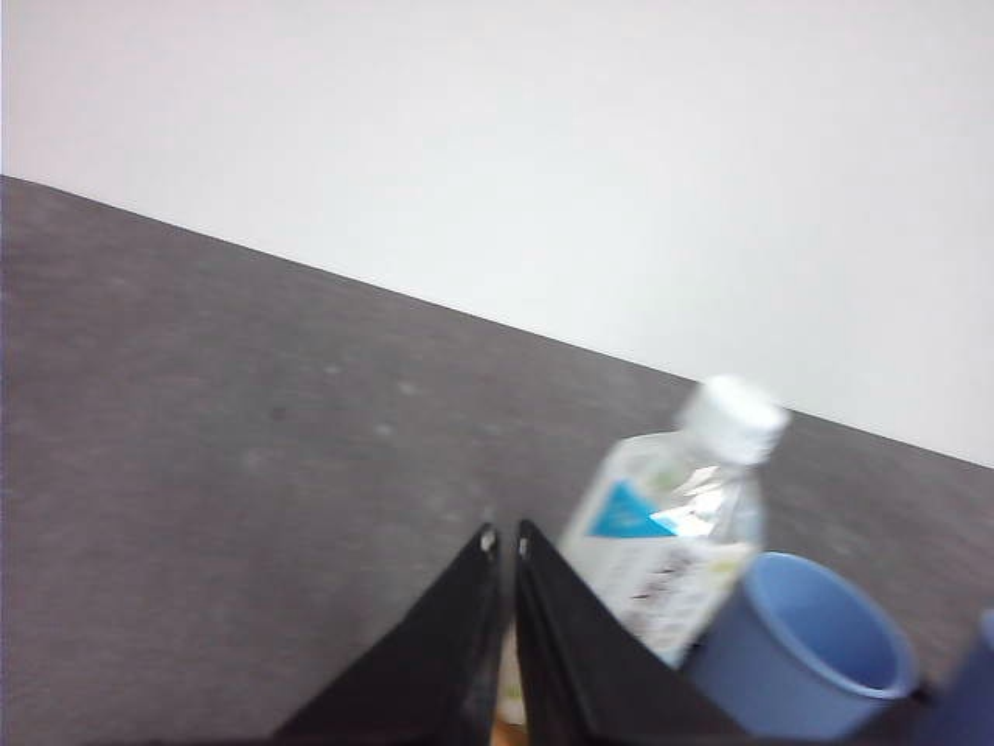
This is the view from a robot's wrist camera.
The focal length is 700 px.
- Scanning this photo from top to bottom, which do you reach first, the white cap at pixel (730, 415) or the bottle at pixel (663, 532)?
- The white cap
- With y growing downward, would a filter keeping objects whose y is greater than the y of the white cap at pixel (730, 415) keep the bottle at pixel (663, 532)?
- Yes
